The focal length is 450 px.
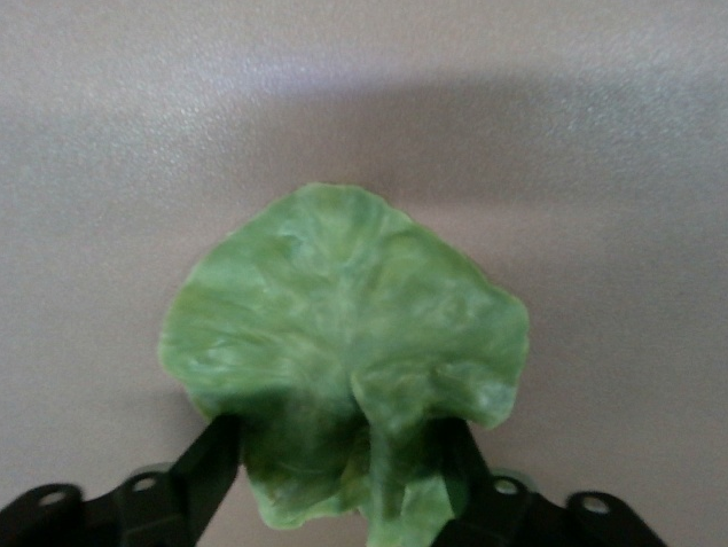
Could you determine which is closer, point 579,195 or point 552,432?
point 579,195

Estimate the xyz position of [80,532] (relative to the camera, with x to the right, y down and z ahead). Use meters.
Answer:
(-0.066, 0.060, 0.102)

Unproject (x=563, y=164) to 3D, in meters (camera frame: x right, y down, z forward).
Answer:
(0.055, -0.030, 0.122)

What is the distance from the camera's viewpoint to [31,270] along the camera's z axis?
13.2 cm

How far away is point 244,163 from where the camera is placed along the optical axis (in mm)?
122

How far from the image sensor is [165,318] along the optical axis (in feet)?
0.43

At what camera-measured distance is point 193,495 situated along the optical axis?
11.9cm

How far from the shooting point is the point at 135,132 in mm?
120

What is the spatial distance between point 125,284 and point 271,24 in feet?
0.28

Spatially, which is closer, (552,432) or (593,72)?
(593,72)

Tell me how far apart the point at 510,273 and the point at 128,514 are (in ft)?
0.38

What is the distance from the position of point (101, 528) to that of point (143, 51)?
4.65 inches

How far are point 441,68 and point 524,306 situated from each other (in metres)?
0.07

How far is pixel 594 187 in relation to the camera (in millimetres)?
124

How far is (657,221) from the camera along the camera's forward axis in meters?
0.13

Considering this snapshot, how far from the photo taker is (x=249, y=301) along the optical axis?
12.8 centimetres

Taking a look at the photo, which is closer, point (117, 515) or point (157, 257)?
point (117, 515)

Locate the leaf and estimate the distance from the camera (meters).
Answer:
[342,318], 0.125 meters
